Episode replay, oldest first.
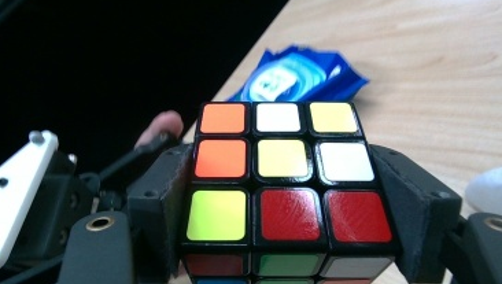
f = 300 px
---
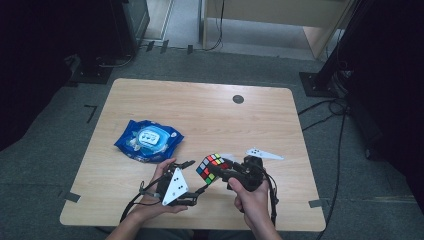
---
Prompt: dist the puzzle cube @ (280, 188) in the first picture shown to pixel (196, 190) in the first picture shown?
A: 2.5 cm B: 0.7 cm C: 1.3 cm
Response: A

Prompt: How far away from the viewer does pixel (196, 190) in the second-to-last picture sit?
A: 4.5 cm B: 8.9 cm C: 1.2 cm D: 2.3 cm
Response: B

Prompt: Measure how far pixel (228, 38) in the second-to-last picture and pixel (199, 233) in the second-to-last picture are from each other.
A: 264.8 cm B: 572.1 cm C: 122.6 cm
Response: C

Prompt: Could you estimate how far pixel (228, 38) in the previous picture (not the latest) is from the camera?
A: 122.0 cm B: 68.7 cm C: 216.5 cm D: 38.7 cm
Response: A

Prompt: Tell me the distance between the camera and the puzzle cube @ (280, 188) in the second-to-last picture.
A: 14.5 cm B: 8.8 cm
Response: B

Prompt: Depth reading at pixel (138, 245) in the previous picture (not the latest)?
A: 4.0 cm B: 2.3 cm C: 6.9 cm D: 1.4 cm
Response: C

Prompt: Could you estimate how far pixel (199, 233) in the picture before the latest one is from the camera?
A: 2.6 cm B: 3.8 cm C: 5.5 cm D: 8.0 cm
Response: D

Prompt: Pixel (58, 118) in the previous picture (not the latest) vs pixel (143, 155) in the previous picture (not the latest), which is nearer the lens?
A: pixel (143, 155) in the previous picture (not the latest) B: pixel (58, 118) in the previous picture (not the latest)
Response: A

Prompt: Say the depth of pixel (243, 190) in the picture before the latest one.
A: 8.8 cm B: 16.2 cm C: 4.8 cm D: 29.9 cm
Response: A

